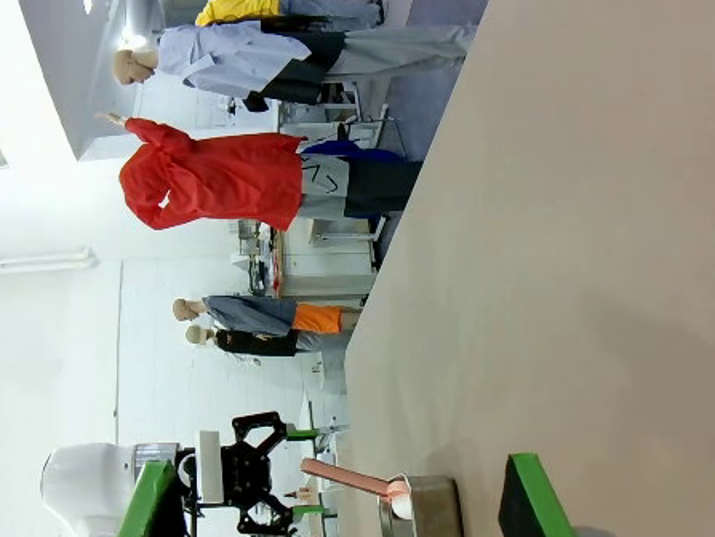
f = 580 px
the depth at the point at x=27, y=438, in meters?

The z-distance from the camera to the point at x=27, y=438 is 4.869 m.

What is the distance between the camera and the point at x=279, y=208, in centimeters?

In this image, the depth of the point at x=279, y=208 is roughly 254.7 cm.

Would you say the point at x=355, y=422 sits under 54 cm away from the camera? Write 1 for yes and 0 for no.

0

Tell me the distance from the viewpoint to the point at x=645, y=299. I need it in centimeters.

The z-distance from the camera to the point at x=645, y=299 is 30.0 cm.

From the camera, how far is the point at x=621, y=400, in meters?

Relative to the camera, the point at x=621, y=400 sits at a depth of 0.319 m.

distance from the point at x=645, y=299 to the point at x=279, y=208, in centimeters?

The real-world distance between the point at x=645, y=299 and the point at x=279, y=208 is approximately 232.1 cm.

